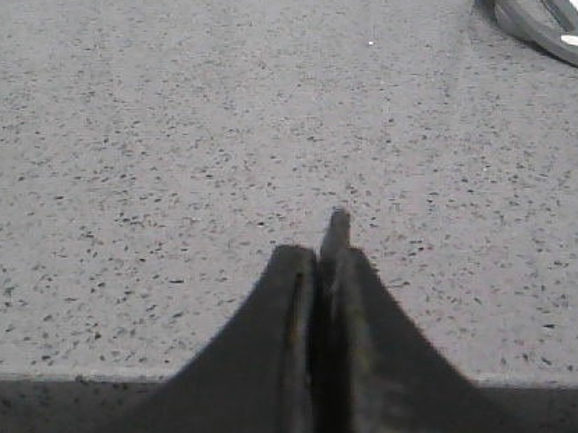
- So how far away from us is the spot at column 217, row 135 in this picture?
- 0.30 m, roughly.
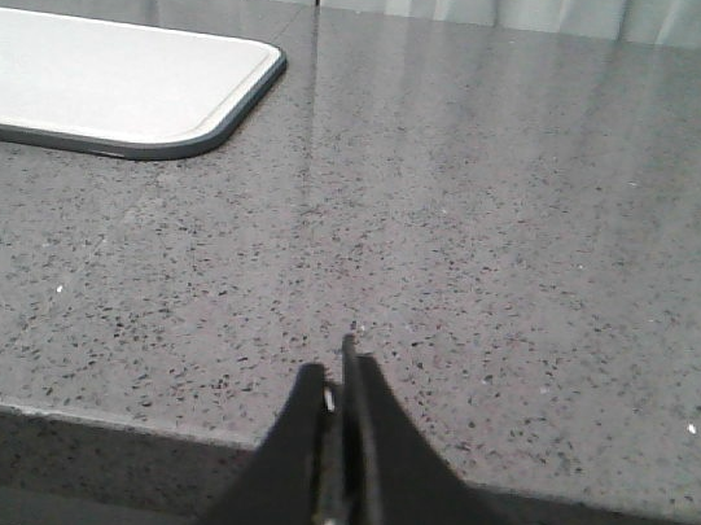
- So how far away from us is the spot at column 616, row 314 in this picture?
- 0.26 m, roughly.
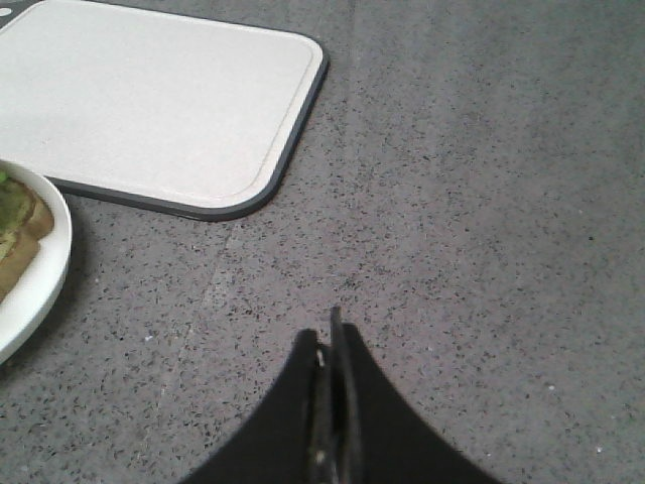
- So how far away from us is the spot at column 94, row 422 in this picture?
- 0.25 m, roughly.
